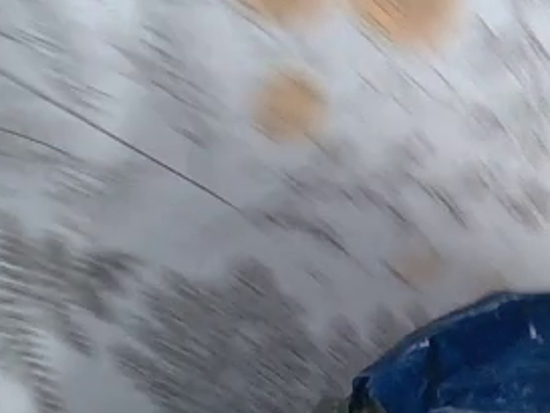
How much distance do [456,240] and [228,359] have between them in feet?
0.287

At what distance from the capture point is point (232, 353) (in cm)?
24.7

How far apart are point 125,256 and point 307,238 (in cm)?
5.6

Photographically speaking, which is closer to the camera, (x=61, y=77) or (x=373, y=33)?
(x=61, y=77)

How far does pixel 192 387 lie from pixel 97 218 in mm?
59

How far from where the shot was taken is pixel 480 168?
0.879 ft

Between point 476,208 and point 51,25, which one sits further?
point 476,208

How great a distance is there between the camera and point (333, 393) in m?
0.256

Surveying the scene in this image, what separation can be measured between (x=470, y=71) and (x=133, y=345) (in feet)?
0.465

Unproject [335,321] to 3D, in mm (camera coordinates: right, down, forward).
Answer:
(20, 38, 256)

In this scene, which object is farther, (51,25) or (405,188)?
(405,188)

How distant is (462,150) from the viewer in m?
0.266

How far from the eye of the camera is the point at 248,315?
0.249 m

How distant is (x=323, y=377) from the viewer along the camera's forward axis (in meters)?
0.255

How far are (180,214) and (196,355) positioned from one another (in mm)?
44

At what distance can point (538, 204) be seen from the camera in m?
0.274

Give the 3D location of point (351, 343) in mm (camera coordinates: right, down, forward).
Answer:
(26, 46, 257)

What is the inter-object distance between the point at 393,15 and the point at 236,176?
0.073 m

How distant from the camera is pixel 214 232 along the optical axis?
0.245 metres

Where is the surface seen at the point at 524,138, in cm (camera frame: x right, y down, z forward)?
(8.8, -2.4, 27.2)

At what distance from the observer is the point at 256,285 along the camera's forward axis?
24.9 centimetres
